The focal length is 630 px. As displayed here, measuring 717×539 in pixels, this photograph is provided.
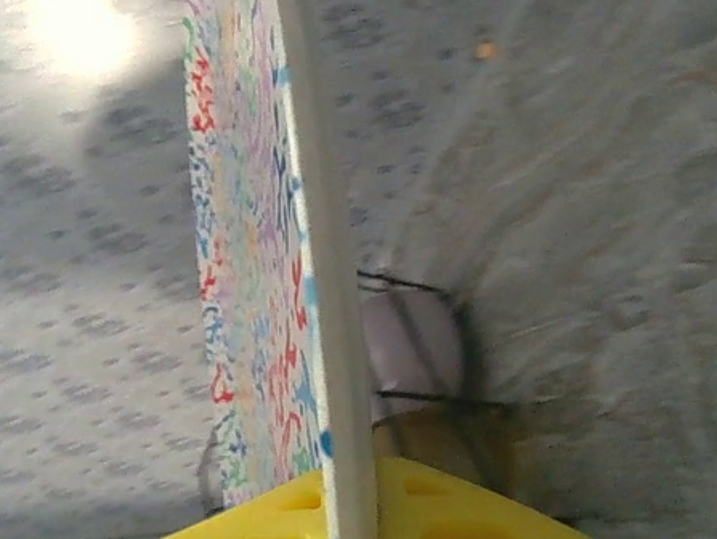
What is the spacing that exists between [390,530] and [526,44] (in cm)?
42.0

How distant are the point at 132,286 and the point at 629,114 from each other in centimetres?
44.2

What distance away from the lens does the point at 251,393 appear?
0.645 ft

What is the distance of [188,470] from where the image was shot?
0.866m

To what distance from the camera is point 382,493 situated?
80 mm

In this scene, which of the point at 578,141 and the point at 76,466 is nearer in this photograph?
the point at 578,141

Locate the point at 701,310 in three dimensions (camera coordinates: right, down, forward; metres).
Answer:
(0.169, 0.020, 0.308)

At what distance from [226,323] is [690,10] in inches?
11.22

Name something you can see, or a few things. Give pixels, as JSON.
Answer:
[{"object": "plate", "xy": [262, 241]}]

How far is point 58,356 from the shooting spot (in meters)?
0.622

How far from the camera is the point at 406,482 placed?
3.29 inches

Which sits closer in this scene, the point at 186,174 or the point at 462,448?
the point at 462,448

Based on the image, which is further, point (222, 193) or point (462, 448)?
point (462, 448)

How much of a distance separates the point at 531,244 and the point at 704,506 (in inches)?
7.10

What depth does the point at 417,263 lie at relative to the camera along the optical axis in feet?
1.750

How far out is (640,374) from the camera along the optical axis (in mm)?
337

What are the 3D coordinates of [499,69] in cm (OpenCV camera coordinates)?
(10.4, -14.7, 45.7)

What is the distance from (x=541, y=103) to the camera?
41.4cm
